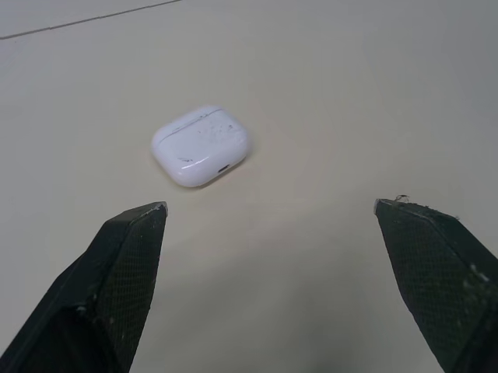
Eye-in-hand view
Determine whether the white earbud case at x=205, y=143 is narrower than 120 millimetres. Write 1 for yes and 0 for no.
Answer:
1
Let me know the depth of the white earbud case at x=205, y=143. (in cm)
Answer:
16 centimetres
